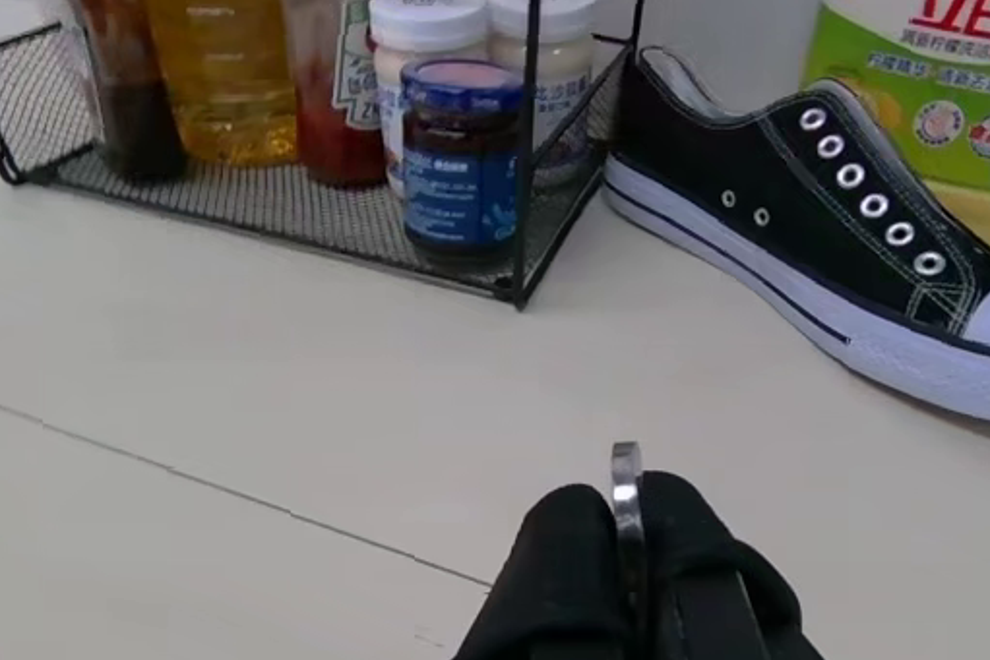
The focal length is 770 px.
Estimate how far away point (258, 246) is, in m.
0.380
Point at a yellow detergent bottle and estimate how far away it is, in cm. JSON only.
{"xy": [989, 74], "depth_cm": 35.4}
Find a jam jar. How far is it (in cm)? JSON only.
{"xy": [464, 103], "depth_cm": 32.1}
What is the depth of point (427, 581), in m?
0.245
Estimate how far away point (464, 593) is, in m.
0.243
